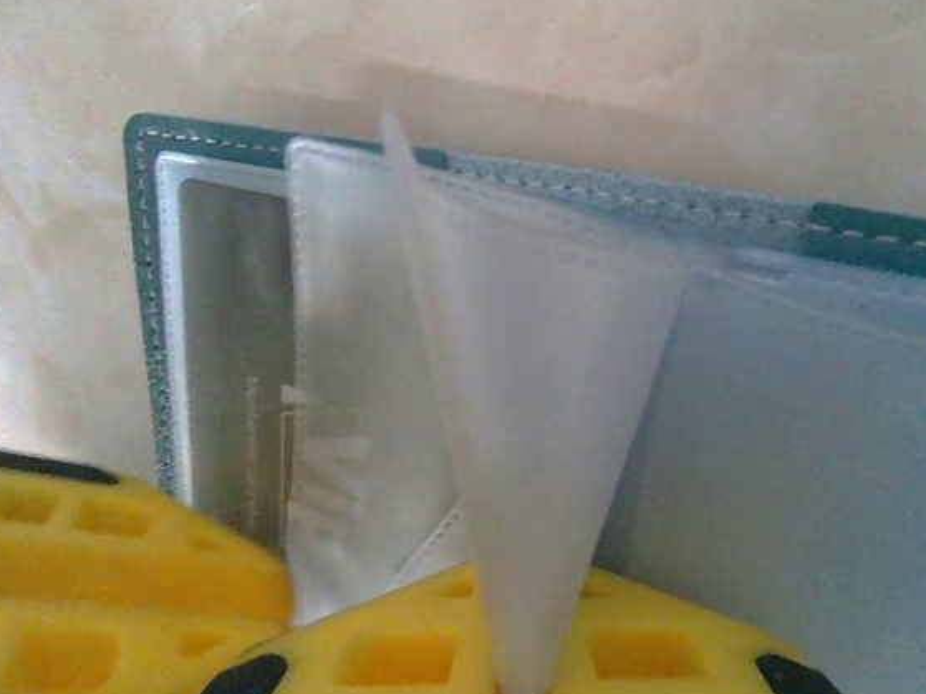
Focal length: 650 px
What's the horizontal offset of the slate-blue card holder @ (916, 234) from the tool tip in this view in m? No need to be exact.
0.04 m right
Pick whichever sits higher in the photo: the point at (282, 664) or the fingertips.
the fingertips
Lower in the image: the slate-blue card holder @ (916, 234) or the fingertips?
the fingertips
